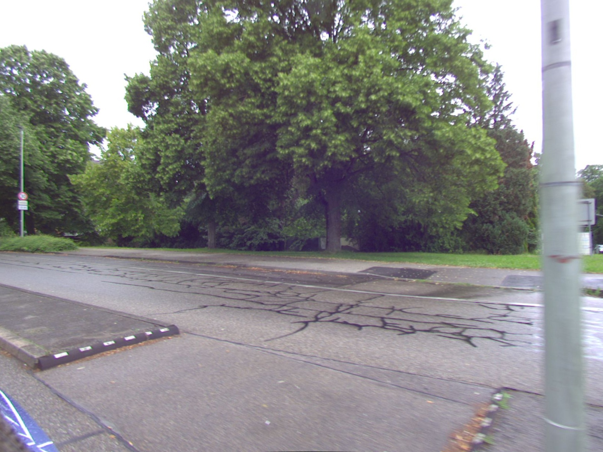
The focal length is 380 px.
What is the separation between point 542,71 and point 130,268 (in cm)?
1625

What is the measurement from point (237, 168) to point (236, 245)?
1829 centimetres

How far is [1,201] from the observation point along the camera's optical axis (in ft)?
125

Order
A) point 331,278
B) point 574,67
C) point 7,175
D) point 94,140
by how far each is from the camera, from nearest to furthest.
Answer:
point 574,67, point 331,278, point 7,175, point 94,140

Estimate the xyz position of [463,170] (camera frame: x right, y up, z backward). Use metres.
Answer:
(6.34, 2.10, -14.47)

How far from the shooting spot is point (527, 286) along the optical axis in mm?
10296

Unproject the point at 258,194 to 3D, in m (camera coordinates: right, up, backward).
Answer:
(-2.34, 1.69, -20.87)

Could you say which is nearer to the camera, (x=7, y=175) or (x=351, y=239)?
(x=351, y=239)

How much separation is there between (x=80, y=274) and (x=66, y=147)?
29757 millimetres

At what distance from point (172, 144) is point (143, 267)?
6.57m

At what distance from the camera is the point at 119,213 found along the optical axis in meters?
32.3

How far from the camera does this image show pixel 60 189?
3679 centimetres

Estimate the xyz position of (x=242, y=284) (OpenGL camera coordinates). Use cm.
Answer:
(-162, -158, -1055)

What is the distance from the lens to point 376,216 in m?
28.0

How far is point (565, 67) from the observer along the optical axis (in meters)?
1.78

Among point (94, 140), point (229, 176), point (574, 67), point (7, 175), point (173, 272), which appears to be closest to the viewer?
point (574, 67)

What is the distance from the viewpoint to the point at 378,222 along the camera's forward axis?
24227mm

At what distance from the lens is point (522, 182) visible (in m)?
23.4

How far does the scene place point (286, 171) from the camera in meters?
22.1

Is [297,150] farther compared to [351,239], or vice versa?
[351,239]

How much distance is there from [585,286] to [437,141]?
6.91 m

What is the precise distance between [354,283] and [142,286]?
577 centimetres
